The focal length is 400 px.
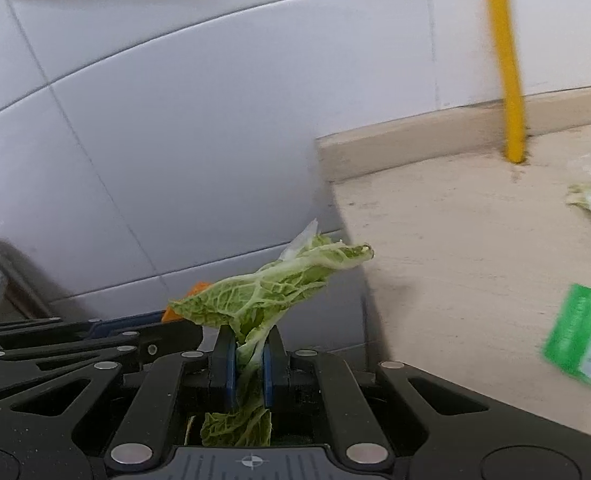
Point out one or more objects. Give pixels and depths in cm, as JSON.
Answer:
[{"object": "green cabbage leaf", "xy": [274, 283], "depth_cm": 14.7}]

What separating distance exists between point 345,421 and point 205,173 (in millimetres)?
325

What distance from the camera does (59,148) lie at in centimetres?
31.4

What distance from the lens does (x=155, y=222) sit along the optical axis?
15.42 inches

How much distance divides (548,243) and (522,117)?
12.5cm

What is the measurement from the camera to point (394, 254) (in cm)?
29.4

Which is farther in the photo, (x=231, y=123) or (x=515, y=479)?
(x=231, y=123)

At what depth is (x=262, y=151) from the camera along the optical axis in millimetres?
357

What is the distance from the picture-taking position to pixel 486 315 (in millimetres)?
239

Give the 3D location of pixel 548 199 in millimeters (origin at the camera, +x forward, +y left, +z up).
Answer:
(298, -224, 35)

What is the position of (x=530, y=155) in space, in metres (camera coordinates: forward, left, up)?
(0.342, -0.237, 0.083)

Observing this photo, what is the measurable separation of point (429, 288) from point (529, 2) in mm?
289

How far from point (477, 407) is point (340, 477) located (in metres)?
0.035

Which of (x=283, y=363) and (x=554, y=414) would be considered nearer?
(x=283, y=363)

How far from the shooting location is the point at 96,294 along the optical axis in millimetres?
448

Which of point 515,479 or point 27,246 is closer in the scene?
point 515,479

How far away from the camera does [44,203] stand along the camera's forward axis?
0.349 meters

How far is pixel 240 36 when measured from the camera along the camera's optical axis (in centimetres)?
28.2
